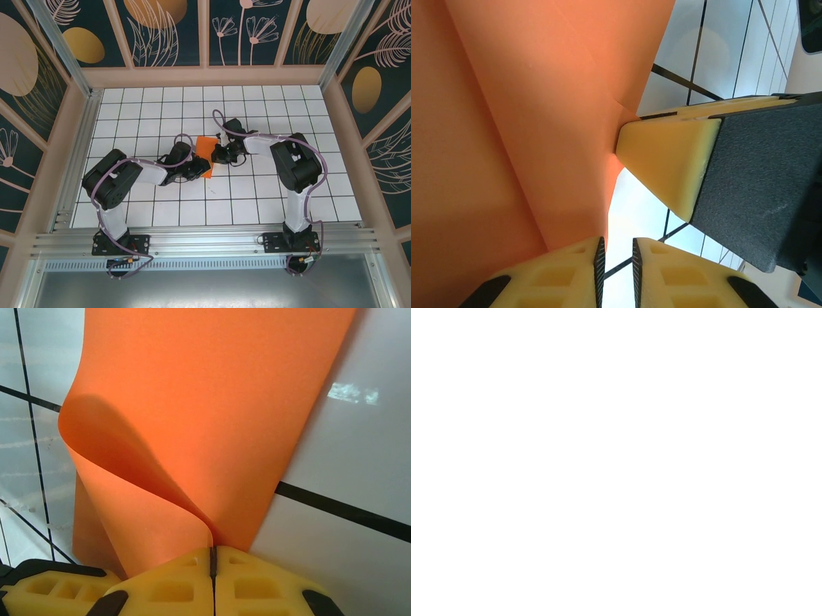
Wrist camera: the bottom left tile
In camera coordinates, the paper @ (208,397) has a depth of 7.8 cm.
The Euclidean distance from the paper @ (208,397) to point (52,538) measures 16.6 cm.
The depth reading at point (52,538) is 18.5 cm.
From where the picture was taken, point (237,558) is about 8.0 cm away.
